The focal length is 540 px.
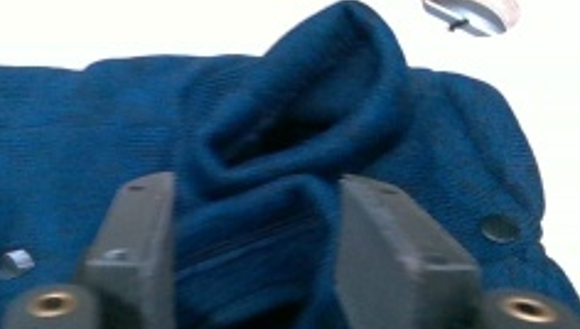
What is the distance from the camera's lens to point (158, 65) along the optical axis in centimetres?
23.5

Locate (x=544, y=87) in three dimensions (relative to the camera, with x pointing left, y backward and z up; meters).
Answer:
(-0.114, -0.267, 0.035)

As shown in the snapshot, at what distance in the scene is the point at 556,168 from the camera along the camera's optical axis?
0.243 m

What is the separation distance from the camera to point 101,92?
0.756 feet

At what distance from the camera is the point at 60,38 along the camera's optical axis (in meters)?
0.259

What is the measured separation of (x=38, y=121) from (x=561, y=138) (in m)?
0.229

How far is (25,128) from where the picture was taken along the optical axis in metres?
0.222

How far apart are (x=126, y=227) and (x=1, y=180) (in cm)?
16.3

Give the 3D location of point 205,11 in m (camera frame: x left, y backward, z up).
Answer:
(0.045, -0.276, 0.080)

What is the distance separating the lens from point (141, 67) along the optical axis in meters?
0.235

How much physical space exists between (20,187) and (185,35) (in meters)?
0.111

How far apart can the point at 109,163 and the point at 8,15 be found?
12.1cm

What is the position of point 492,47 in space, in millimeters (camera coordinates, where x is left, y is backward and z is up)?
(-96, -278, 56)

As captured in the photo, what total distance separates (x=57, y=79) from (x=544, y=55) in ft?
0.757

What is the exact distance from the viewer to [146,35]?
0.866ft

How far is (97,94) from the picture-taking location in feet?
0.752

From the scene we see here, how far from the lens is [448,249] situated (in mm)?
77
